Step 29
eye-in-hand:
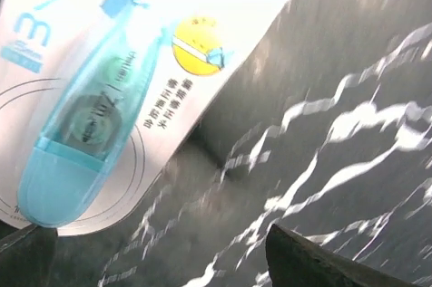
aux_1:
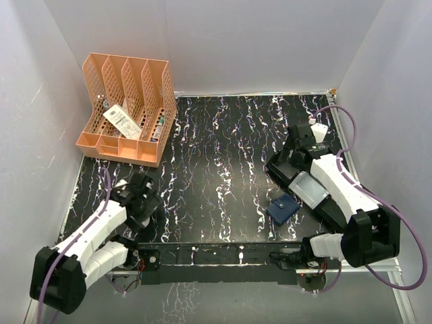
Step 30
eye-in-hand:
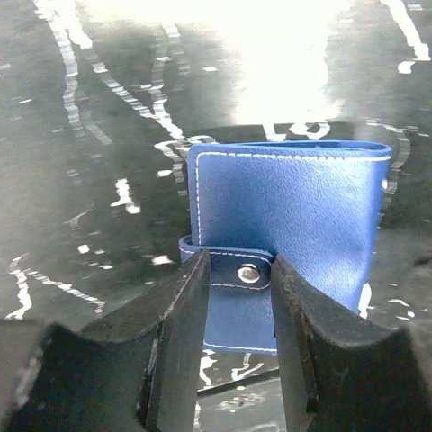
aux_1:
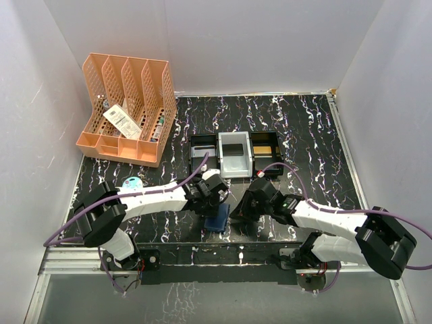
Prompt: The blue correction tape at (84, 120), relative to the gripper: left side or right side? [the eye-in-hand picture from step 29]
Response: Should be left.

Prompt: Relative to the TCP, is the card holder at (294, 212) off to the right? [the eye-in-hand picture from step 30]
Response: yes

